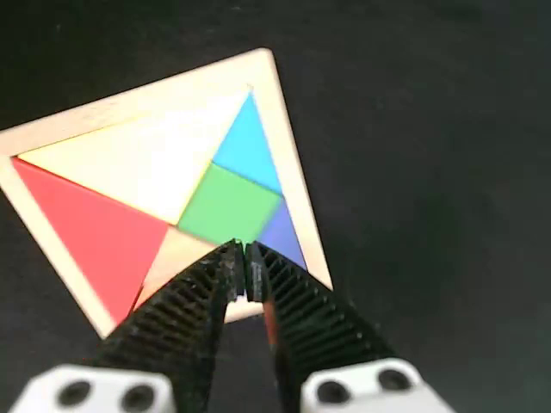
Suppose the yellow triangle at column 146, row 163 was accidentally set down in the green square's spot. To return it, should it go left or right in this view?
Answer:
Left
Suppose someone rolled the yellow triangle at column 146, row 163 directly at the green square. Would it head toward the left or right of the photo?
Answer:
Right
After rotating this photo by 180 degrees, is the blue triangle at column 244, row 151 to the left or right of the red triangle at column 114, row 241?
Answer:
Left
